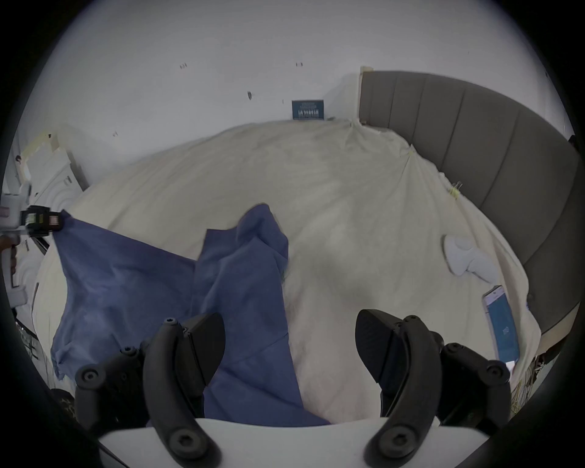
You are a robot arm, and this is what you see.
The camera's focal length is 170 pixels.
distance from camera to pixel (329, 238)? about 0.237 metres
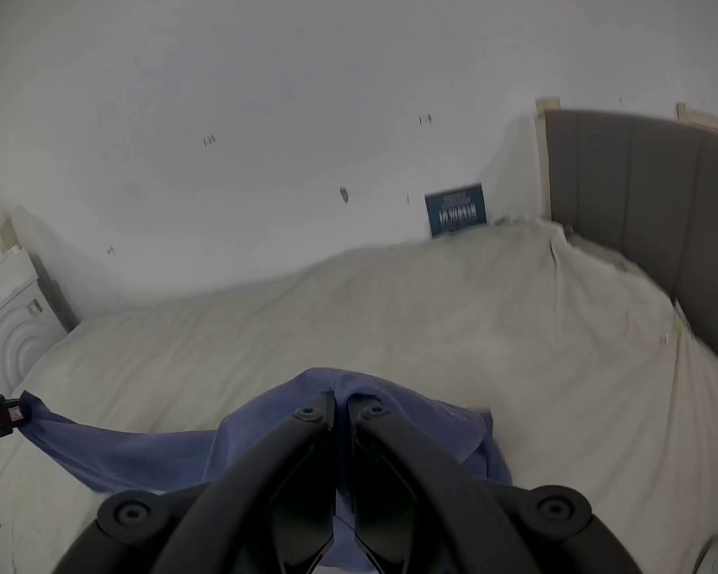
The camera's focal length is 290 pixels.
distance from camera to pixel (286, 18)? about 0.546 metres
